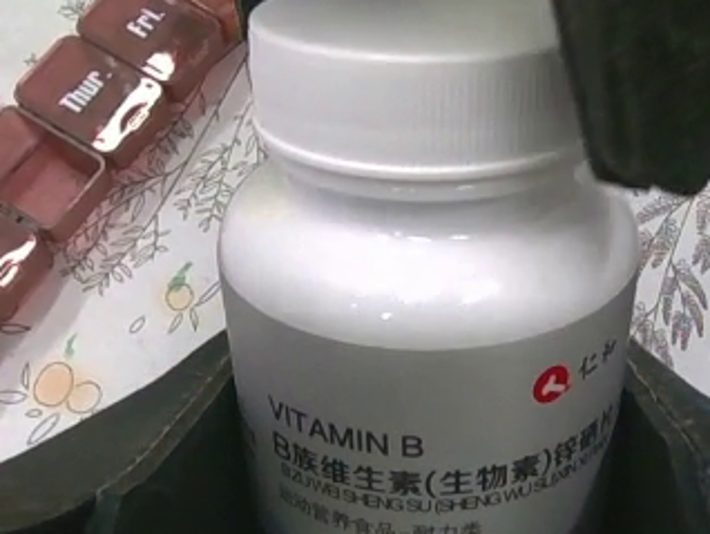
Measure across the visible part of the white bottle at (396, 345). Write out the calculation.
Actual size ≈ 4.4 cm
Endpoints: (233, 345), (624, 345)
Size in pixels = 624 − 233 = 391 px
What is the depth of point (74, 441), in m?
0.092
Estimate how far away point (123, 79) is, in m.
0.265
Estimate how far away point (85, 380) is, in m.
0.253
